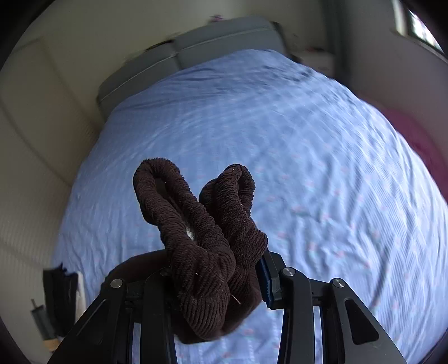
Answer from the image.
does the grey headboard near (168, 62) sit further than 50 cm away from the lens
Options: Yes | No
Yes
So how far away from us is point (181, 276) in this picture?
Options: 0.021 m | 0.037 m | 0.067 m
0.067 m
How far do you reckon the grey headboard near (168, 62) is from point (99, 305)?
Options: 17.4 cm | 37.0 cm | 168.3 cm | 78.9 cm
168.3 cm
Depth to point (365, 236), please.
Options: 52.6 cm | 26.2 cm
26.2 cm
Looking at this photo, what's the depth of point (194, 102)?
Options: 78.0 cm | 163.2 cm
78.0 cm
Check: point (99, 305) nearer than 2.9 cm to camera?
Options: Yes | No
No
